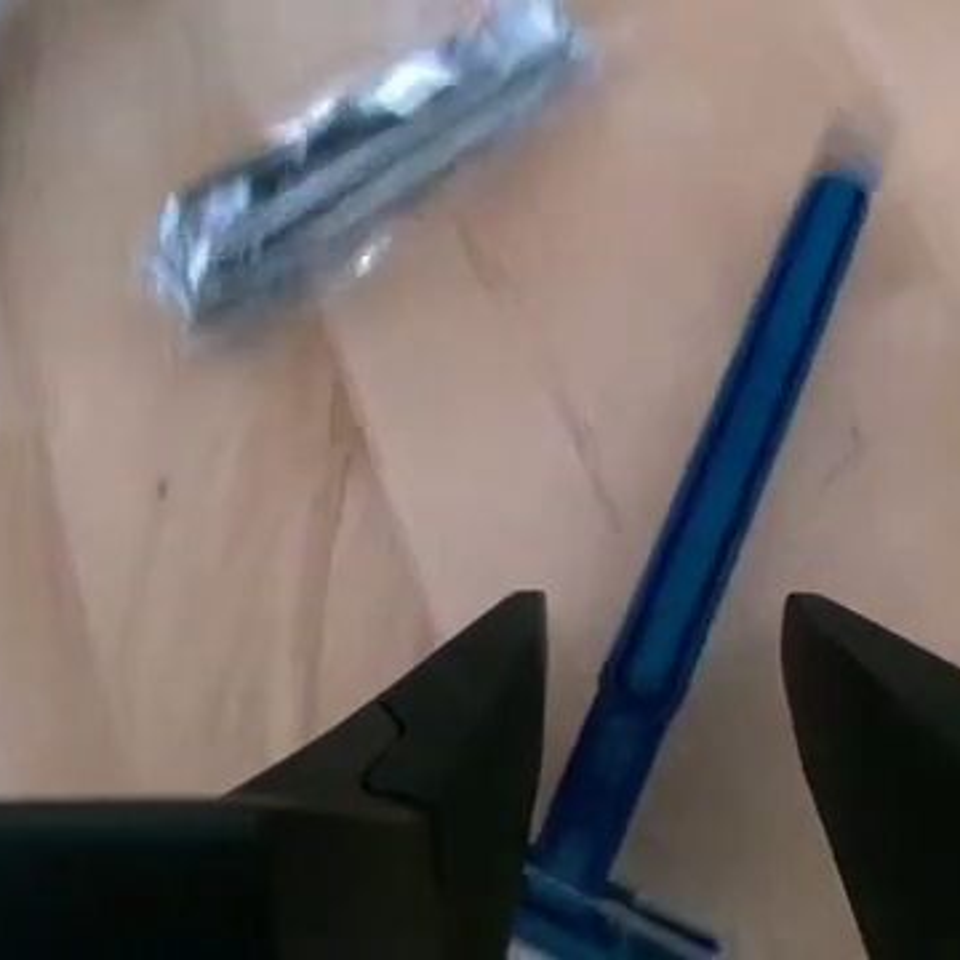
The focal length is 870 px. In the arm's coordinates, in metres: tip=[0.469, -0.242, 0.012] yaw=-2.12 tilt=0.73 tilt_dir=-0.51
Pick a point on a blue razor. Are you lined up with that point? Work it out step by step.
Blue razor: pixel (724, 508)
Going straight down, the gripper lands at: (670, 639)
Gap right in the picture: about 0.007 m
Gap up in the picture: about 0.017 m
Picture right, in the arm's axes = (cos(yaw), sin(yaw)) = (cos(-2.12), sin(-2.12)) = (-0.522, -0.853)
Picture up, in the arm's axes = (-sin(yaw), cos(yaw)) = (0.853, -0.522)
Move = gap right * picture right + gap up * picture up = 0.007 * (-0.522, -0.853) + 0.017 * (0.853, -0.522) = (0.011, -0.015) m
Target = tip + move = (0.469, -0.242) + (0.011, -0.015) = (0.480, -0.257) m
Length of the move = sqrt(0.011^2 + (-0.015)^2) = 0.019 m
Lined up (within 0.02 m)? 0.019 < 0.02, so yes
